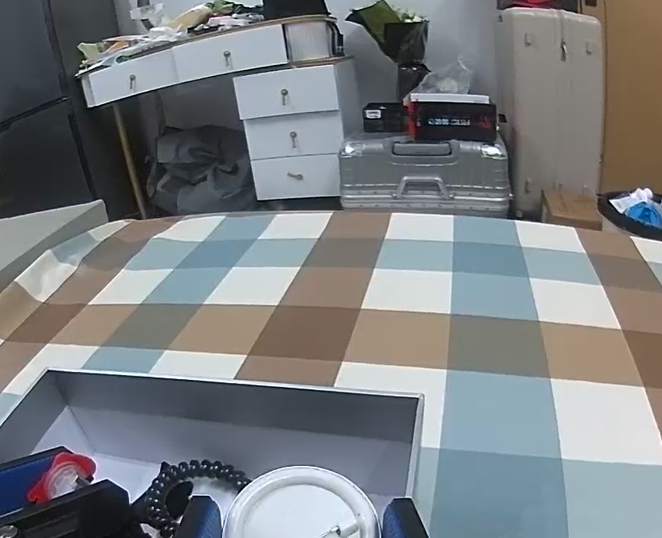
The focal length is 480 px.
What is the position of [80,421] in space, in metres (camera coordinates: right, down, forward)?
(-0.135, 0.076, 0.225)

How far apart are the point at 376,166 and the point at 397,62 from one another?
608 mm

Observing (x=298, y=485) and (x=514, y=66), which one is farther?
(x=514, y=66)

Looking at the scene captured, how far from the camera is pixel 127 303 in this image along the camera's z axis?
0.40 m

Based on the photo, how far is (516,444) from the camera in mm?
222

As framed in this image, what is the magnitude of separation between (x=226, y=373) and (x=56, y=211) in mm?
430

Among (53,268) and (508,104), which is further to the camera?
(508,104)

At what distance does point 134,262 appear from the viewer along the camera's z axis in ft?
1.57

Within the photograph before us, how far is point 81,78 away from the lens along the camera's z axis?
5.364 feet

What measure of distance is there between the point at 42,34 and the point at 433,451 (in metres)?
2.01

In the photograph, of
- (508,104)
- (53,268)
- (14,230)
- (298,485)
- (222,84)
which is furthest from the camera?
(222,84)

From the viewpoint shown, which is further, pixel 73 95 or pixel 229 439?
pixel 73 95

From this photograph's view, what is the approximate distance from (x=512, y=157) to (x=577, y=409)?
1343 mm

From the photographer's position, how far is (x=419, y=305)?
0.35m

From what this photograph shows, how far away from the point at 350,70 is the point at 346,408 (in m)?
1.68

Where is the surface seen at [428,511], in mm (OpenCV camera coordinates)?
(45, 106, 192)

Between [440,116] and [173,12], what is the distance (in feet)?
4.26

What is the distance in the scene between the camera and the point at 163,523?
6.71 inches

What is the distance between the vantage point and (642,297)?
0.34 m

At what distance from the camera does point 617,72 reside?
1.60 metres

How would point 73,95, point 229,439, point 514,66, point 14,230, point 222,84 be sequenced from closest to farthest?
point 229,439 → point 14,230 → point 514,66 → point 73,95 → point 222,84

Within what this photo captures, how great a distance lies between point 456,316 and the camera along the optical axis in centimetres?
33.2

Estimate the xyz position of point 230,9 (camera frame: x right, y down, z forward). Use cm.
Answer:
(-33.6, -96.5, 154.9)
